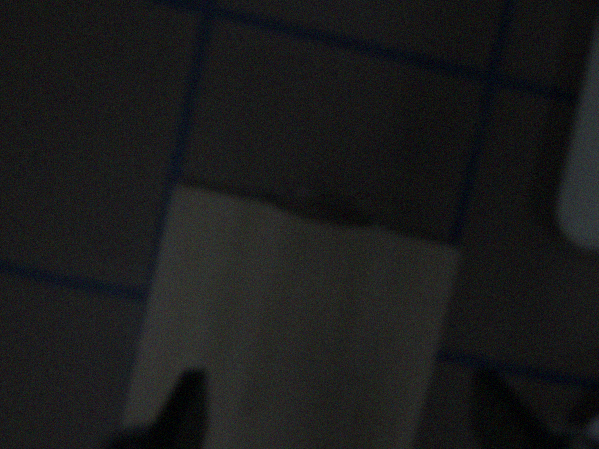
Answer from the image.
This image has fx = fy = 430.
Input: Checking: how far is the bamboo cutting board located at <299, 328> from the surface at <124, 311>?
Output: The vector from the bamboo cutting board located at <299, 328> to the surface at <124, 311> has a length of 14.8 cm.
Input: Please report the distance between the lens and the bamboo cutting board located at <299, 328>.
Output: From where the picture was taken, the bamboo cutting board located at <299, 328> is about 35.8 cm away.
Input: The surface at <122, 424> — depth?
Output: The distance between the lens and the surface at <122, 424> is 35.9 cm.
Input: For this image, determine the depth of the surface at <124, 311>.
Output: The estimated depth of the surface at <124, 311> from the camera is 36.5 cm.
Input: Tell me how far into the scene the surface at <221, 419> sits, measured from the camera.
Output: The photo places the surface at <221, 419> at a depth of 35.9 cm.
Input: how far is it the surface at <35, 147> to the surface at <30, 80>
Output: The straight-line distance between the surface at <35, 147> and the surface at <30, 80> is 5.4 cm.
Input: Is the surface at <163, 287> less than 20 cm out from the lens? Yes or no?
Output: No
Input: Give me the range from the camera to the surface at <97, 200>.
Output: Seen from the camera, the surface at <97, 200> lies at a depth of 36.0 cm.
